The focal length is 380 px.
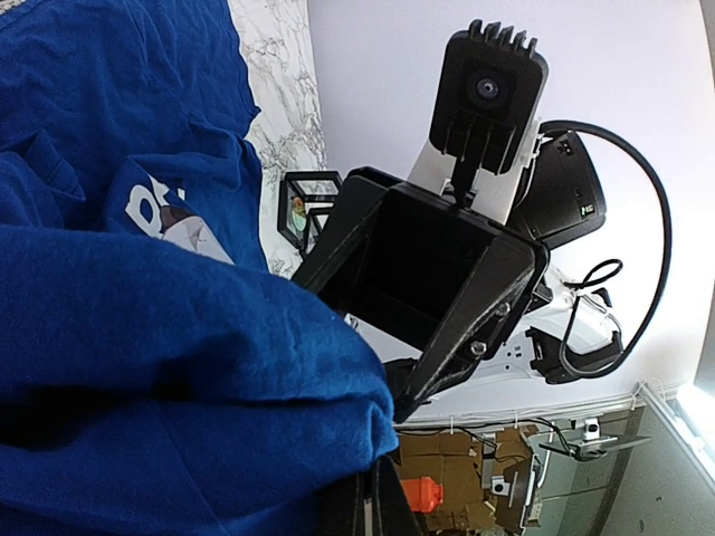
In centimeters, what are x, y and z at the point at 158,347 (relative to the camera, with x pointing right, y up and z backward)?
(-3.7, -1.3, -5.9)

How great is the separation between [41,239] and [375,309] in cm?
14.7

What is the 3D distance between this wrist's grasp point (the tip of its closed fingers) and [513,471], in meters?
0.990

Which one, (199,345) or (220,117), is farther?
(220,117)

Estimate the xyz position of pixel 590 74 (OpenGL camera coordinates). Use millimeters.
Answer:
(469, 419, -612)

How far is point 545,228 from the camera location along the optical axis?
0.691ft

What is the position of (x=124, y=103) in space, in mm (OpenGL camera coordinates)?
(-148, 106, -183)

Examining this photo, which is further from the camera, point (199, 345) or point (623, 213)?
point (623, 213)

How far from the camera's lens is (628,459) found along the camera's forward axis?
2.583m

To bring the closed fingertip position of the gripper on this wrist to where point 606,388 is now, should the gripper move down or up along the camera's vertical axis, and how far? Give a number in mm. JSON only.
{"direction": "down", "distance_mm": 229}

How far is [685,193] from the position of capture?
635mm

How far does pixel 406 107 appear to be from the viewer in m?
0.694

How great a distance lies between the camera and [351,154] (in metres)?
0.734

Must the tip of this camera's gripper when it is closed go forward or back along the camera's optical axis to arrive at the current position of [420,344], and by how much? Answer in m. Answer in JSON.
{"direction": "forward", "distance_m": 0.083}

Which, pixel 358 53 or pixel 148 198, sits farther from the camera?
pixel 358 53

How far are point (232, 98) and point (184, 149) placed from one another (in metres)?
0.109

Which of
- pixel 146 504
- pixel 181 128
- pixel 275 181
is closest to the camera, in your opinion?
pixel 146 504

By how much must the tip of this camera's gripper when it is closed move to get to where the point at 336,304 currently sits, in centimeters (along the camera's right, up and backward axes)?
(-1.4, 4.0, -7.5)

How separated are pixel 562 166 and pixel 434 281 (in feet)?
0.366

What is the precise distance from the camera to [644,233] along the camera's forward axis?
2.221ft

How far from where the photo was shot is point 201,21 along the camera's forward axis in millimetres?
259

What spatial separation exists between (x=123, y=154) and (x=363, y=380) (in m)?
0.198

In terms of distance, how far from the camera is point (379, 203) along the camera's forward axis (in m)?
0.151

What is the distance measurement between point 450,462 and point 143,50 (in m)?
2.772

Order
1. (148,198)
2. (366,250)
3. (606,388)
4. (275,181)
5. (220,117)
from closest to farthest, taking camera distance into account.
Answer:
(366,250) → (148,198) → (220,117) → (275,181) → (606,388)

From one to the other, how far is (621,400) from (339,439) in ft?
3.342

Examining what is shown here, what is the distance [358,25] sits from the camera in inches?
25.91
